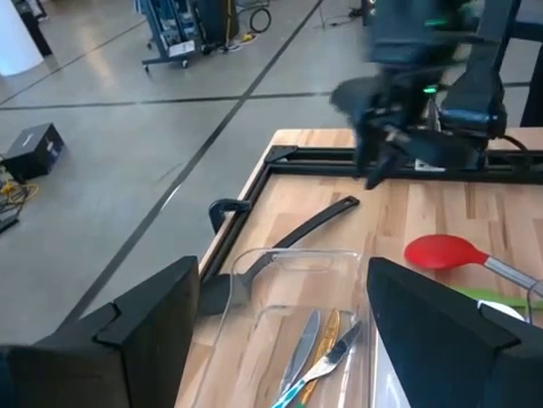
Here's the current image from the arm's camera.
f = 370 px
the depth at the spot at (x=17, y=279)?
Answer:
1.96 meters.
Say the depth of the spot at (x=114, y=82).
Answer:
4.04 meters.
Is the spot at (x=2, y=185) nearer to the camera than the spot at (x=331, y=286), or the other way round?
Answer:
The spot at (x=331, y=286).
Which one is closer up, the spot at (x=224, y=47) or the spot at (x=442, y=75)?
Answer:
The spot at (x=442, y=75).
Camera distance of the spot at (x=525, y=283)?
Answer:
0.47 meters.
